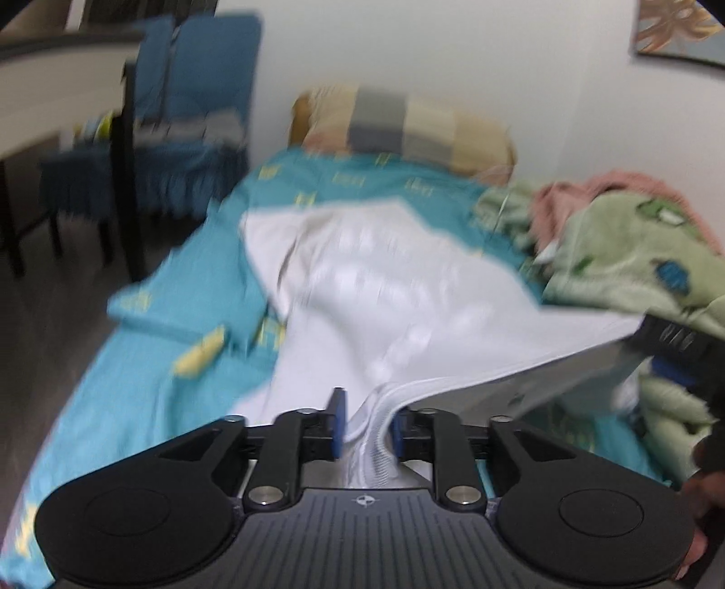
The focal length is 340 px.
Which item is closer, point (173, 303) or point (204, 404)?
point (204, 404)

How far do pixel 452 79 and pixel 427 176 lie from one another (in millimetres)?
560

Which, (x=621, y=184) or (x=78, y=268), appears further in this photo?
(x=78, y=268)

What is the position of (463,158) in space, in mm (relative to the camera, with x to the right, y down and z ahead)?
(313, -508, 977)

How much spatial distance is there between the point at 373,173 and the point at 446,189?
205 mm

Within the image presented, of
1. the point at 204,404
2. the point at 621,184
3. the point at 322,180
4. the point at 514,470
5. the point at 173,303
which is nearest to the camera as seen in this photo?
the point at 514,470

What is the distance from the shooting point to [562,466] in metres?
0.063

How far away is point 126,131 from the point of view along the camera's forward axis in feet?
1.769

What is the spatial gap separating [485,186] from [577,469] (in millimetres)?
1003

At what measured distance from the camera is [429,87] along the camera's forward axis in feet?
3.448

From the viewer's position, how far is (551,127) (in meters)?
1.109

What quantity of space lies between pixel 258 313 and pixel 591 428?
383 millimetres

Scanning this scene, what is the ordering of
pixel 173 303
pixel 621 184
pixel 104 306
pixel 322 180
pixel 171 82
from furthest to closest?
1. pixel 171 82
2. pixel 104 306
3. pixel 322 180
4. pixel 621 184
5. pixel 173 303

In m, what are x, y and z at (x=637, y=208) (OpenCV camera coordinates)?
(0.427, -0.170, 0.384)

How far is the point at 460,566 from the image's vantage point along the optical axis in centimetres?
4.1

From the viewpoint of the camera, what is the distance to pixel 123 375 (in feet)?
0.800

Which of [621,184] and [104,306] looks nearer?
[621,184]

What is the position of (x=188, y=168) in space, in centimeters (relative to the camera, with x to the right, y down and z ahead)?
(-53.0, -44.2, 84.2)

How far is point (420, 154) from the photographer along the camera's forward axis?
3.086ft

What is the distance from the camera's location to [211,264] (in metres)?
0.397

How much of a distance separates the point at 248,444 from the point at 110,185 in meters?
1.144

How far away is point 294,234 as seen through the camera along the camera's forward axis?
0.420m

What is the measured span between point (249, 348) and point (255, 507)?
24.4 cm
